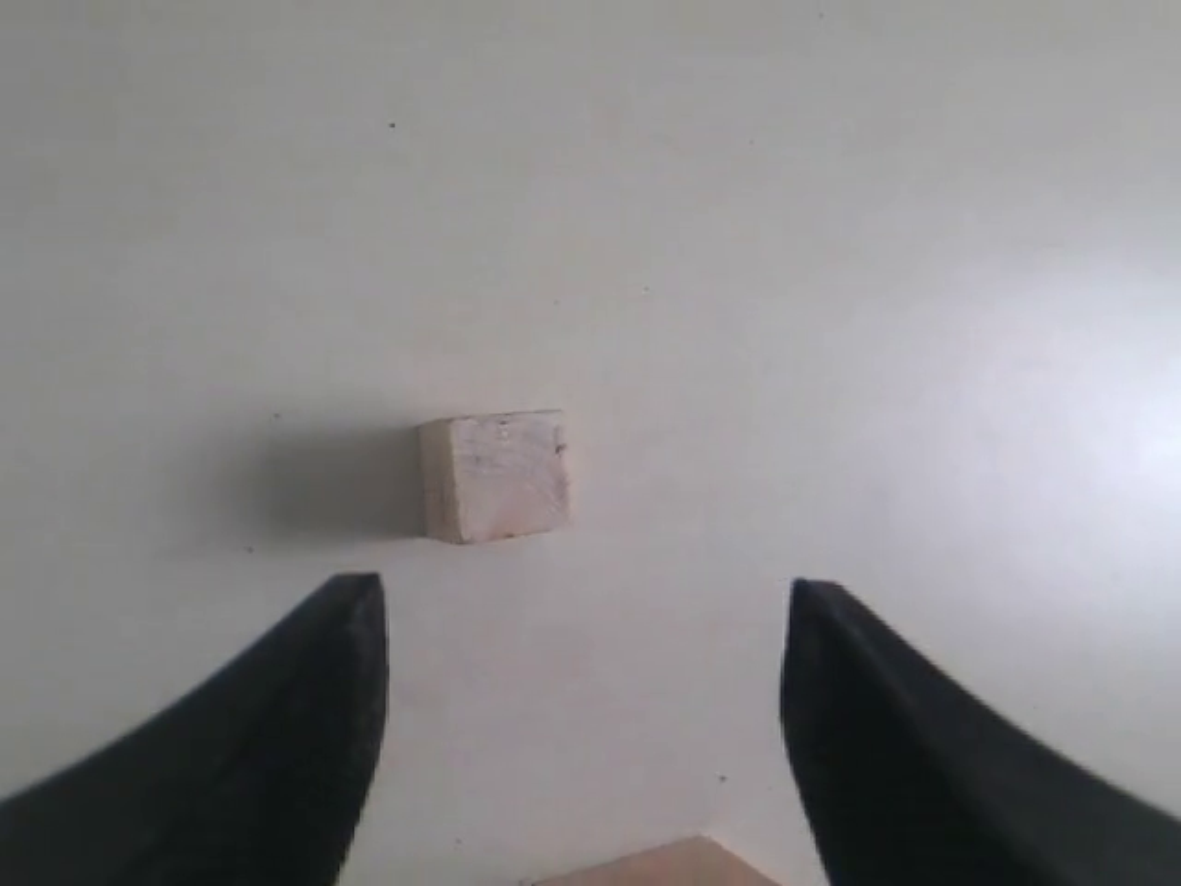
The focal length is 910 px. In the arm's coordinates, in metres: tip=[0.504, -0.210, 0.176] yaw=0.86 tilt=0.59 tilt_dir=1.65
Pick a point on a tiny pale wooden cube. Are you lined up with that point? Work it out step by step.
Tiny pale wooden cube: pixel (493, 469)
Spot straight below the gripper: (332, 523)
Offset right in the image ≈ 0.042 m
Offset up in the image ≈ 0.018 m
Image right, in the arm's axes = (cos(yaw), sin(yaw)) = (cos(0.86), sin(0.86)) = (0.652, 0.758)
Image up, in the arm's axes = (-sin(yaw), cos(yaw)) = (-0.758, 0.652)
Move = offset right × image right + offset up × image up = 0.042 × (0.652, 0.758) + 0.018 × (-0.758, 0.652) = (0.014, 0.044) m
Target = tip + move = (0.504, -0.210) + (0.014, 0.044) = (0.518, -0.166) m
Length of the move = √(0.014² + 0.044²) = 0.046 m
Lined up (within 0.02 m)? 0.046 ≥ 0.02, so no
